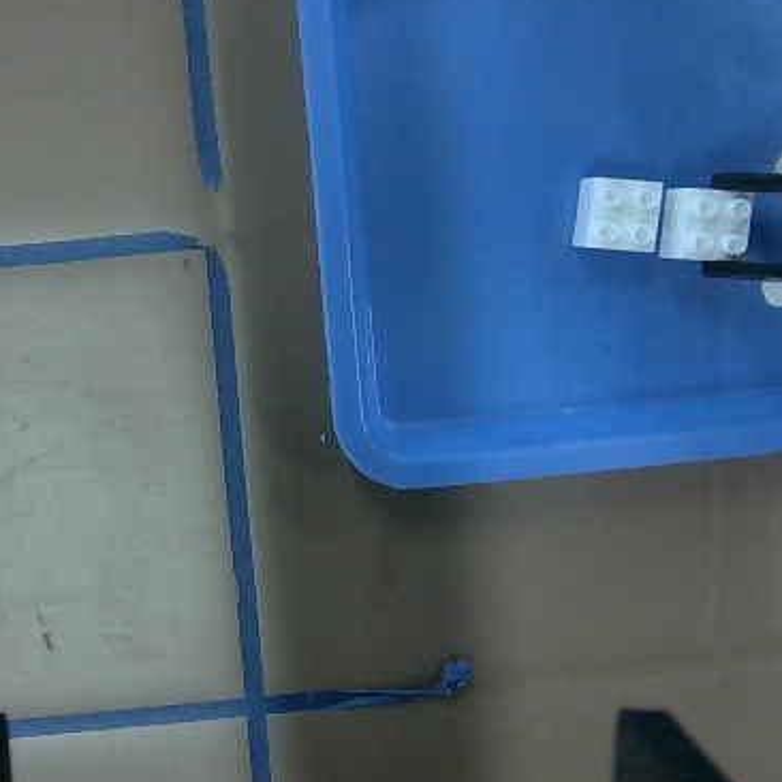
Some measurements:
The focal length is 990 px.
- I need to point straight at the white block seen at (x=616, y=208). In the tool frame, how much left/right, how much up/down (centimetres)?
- right 16.1 centimetres, then up 9.9 centimetres
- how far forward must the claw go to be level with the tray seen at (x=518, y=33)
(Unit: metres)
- 0.322 metres
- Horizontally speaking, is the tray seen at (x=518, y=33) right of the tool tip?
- yes
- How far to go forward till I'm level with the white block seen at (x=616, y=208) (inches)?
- 12.1 inches
